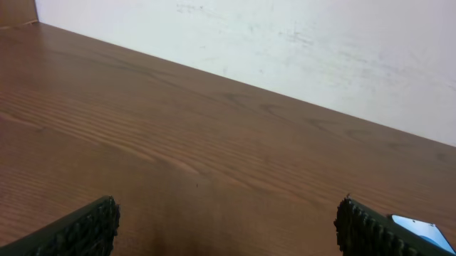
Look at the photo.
[INFO] lateral correction for the phone at (425, 230): Right.
[INFO] tool-frame up/down offset to the phone at (425, 230): 0.200 m down.
[INFO] the phone at (425, 230) axial distance ahead of gripper: 0.158 m.
